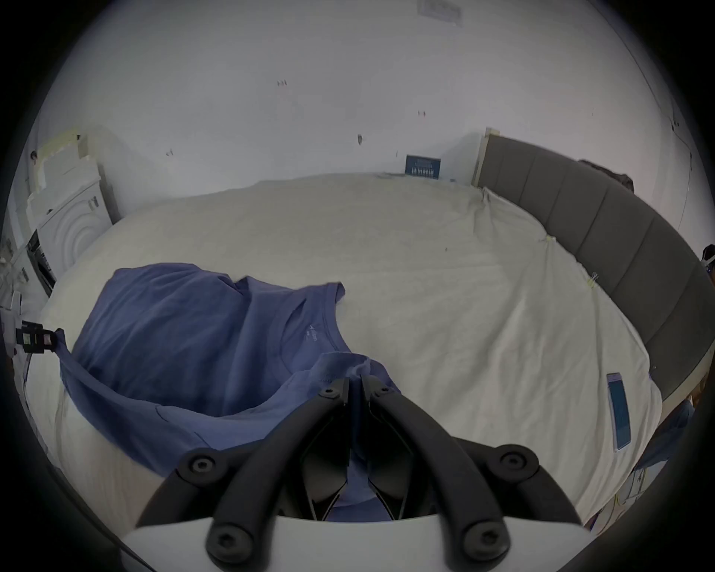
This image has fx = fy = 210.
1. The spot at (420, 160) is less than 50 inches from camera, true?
Yes.
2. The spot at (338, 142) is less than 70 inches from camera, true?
Yes.
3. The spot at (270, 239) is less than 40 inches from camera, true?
Yes.
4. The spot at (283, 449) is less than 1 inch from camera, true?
No.
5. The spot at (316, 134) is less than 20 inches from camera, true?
No.
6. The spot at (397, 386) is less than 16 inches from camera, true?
Yes.
